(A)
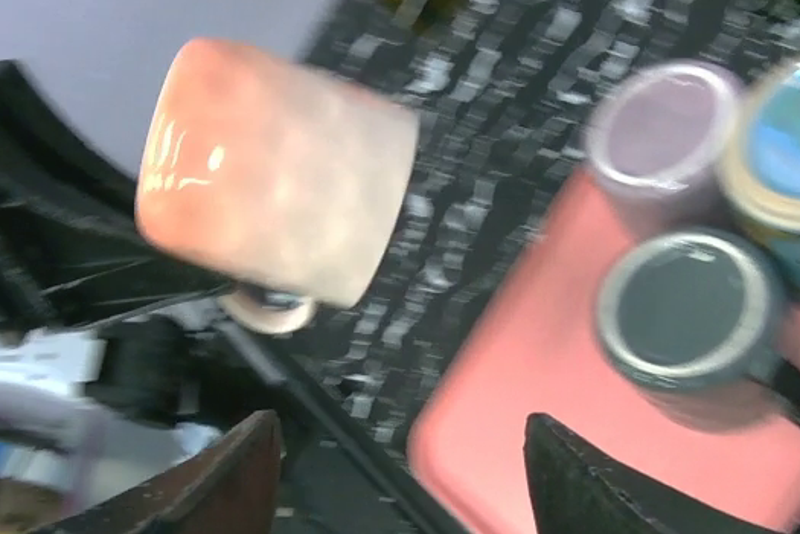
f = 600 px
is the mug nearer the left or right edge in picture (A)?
Left.
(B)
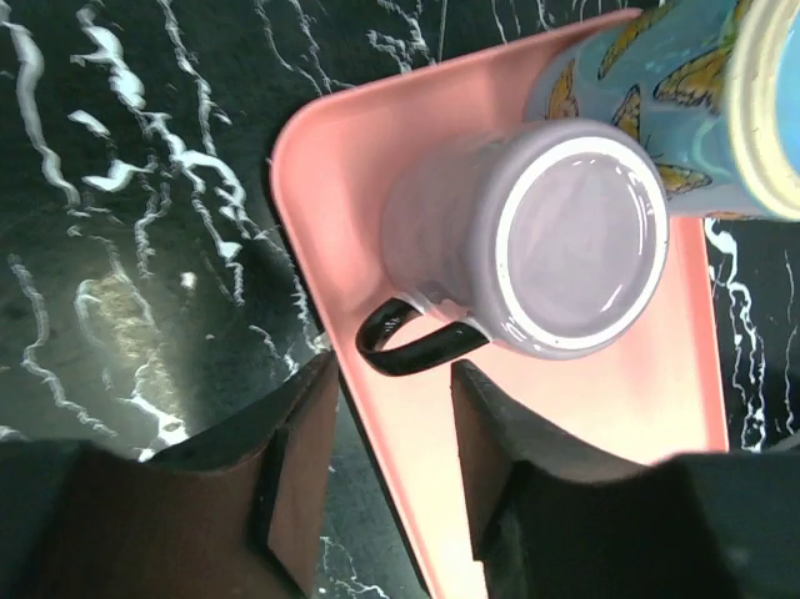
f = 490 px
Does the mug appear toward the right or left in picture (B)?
Right.
